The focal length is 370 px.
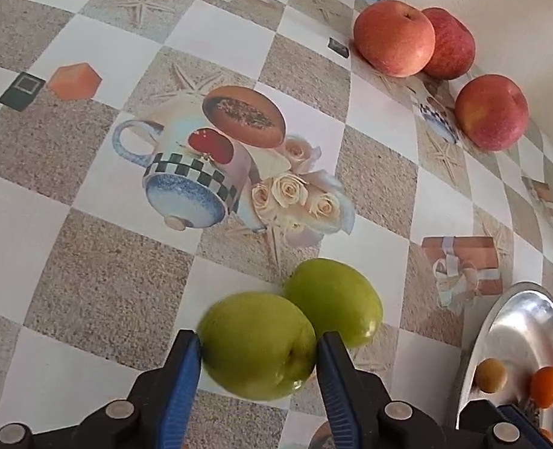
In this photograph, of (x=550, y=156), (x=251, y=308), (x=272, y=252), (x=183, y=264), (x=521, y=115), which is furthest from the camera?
(x=550, y=156)

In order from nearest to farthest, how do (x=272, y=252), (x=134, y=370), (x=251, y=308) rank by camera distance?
(x=251, y=308) → (x=134, y=370) → (x=272, y=252)

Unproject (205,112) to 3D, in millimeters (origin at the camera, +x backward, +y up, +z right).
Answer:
(-208, 66, -41)

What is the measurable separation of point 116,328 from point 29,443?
0.094 meters

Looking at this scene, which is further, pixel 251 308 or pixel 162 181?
pixel 162 181

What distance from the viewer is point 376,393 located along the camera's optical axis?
0.085 meters

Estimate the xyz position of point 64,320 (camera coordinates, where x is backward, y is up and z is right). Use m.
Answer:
(-0.140, -0.042, -0.093)

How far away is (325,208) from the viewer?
0.221 m

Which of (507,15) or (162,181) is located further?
(507,15)

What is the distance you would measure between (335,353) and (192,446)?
9.3 cm

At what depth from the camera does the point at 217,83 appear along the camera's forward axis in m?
0.218

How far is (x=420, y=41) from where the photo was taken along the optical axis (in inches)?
10.46

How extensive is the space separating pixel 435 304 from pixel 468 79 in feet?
1.010

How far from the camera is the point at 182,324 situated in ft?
0.536

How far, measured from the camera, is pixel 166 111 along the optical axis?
19.7 centimetres

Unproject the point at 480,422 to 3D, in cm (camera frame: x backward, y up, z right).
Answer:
(-12.2, -8.1, 8.8)

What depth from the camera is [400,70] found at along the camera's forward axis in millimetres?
289

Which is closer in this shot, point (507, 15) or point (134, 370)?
point (134, 370)

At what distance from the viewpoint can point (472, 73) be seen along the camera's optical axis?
402mm

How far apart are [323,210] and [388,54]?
0.158m

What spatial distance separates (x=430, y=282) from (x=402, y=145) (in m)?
0.104

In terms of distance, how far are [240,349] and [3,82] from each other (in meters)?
0.195

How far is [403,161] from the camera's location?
260 millimetres
